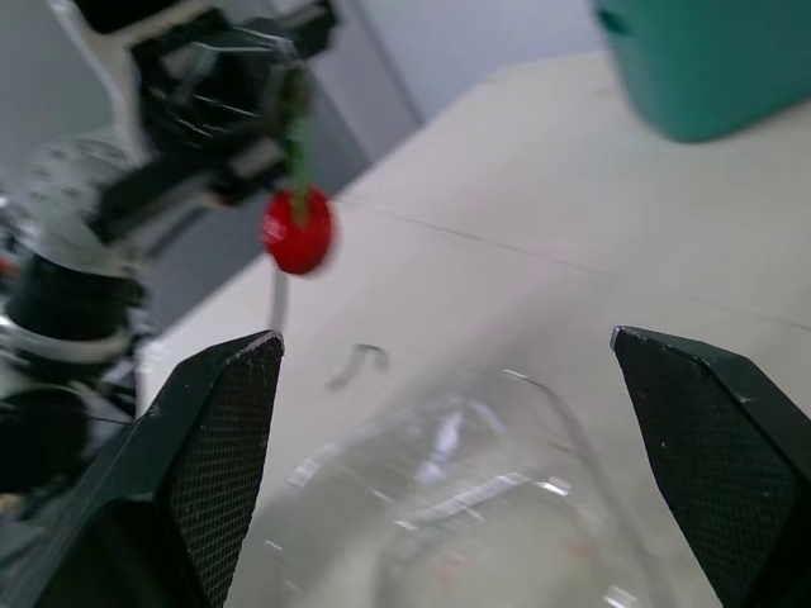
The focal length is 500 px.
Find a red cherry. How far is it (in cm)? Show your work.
Pixel: (297, 234)
Edge pixels: (262, 230), (332, 230)
Size in the image = 332 - 262 = 70 px
True size ≈ 2.5 cm
Distance = focal length × true size / size in the image = 500 × 2.5 / 70 = 17.9 cm
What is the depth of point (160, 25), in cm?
16.4
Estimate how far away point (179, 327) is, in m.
0.715
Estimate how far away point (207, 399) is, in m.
0.066
